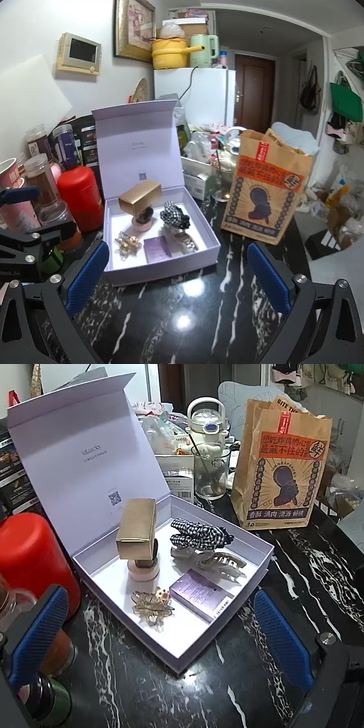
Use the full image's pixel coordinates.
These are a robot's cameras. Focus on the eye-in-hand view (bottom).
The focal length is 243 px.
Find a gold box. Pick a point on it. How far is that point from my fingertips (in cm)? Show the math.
Where the fingertips would meet: pixel (158, 582), depth ≈ 13.1 cm
Gold box: pixel (136, 534), depth ≈ 30.9 cm
Ahead = object depth − fingertip depth = 30.9 − 13.1 = 17.8 cm
Right of the fingertips ≈ -2.8 cm
Down from the fingertips ≈ -1.5 cm
Total distance = √(ahead² + right² + down²) = √(17.8² + (-2.8)² + (-1.5)²) = 18.1 cm
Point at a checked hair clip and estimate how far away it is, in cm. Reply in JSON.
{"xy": [200, 534], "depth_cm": 32.6}
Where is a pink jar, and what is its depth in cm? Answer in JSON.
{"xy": [144, 570], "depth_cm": 36.9}
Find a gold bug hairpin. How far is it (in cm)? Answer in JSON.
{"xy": [153, 605], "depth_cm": 32.3}
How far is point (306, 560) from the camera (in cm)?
37.8
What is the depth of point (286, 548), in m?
0.407
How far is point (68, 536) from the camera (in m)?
0.352
